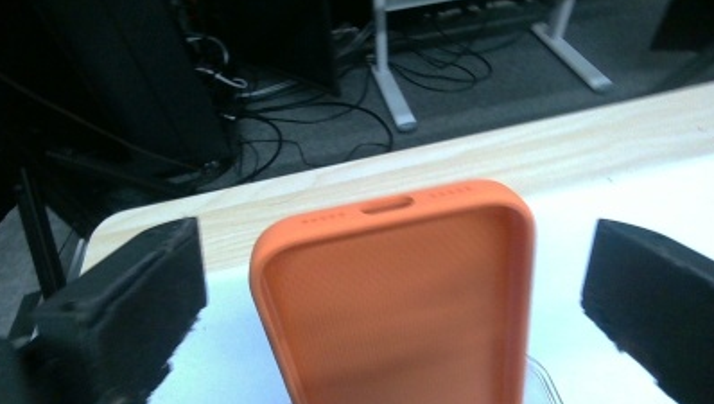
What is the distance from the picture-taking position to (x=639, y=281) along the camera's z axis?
0.07 m

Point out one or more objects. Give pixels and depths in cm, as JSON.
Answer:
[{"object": "upright orange phone case", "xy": [400, 306], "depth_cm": 11.3}]

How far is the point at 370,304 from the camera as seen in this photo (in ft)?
0.36

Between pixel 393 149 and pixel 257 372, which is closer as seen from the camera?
pixel 257 372

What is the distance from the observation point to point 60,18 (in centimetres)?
92.6

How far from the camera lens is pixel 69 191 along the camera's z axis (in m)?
0.98

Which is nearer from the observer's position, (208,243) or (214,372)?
(214,372)

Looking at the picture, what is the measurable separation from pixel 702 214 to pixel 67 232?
1.43m

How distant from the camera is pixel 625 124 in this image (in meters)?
0.35

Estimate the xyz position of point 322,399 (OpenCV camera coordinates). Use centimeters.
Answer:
(-1.1, 6.4, 12.5)

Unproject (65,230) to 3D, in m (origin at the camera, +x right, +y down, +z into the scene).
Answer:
(-0.882, 0.087, 1.165)

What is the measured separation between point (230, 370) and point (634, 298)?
0.21 meters

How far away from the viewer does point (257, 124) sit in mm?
1481

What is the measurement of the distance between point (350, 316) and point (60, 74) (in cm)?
127.0

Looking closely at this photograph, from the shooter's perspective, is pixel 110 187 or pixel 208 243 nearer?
pixel 208 243

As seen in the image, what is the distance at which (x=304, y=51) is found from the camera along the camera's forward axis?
1333 millimetres

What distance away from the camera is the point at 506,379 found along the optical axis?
5.10 inches

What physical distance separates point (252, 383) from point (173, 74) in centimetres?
109.0
